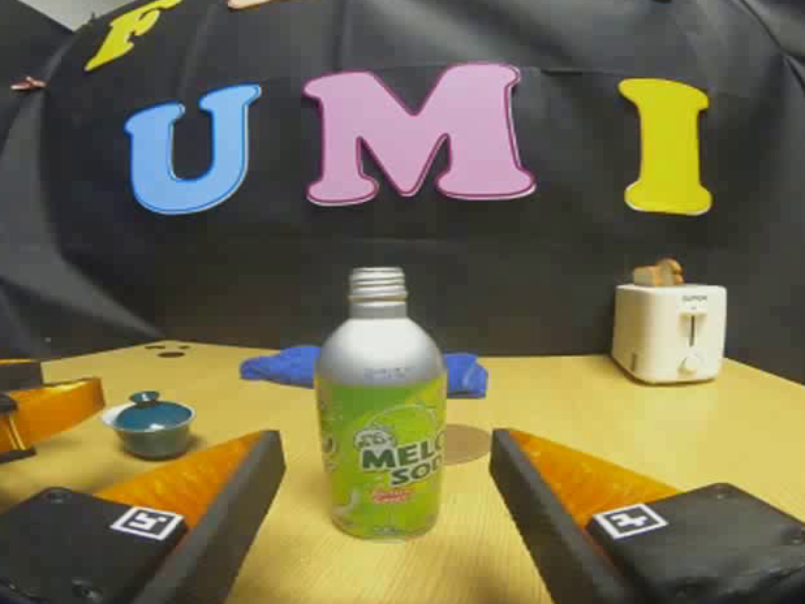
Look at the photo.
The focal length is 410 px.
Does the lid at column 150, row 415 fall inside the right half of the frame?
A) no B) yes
A
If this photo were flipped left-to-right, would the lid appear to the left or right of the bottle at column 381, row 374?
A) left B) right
B
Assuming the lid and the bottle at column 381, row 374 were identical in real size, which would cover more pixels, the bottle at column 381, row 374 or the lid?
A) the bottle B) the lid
A
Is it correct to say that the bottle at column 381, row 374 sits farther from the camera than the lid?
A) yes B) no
B
